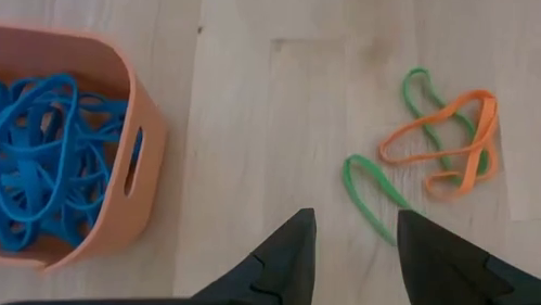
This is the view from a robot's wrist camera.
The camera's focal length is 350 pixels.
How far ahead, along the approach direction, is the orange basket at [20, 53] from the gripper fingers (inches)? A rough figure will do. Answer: The gripper's remaining advance to be level with the orange basket at [20, 53] is 3 inches.
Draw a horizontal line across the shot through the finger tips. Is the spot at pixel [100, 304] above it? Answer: No.
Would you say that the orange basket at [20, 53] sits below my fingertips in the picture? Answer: No.
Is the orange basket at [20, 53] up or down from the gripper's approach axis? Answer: In the gripper frame, the vertical direction toward the orange basket at [20, 53] is up.
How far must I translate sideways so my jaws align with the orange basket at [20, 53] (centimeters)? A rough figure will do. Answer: The TCP must translate sideways to align with the orange basket at [20, 53], by 16 centimeters left.
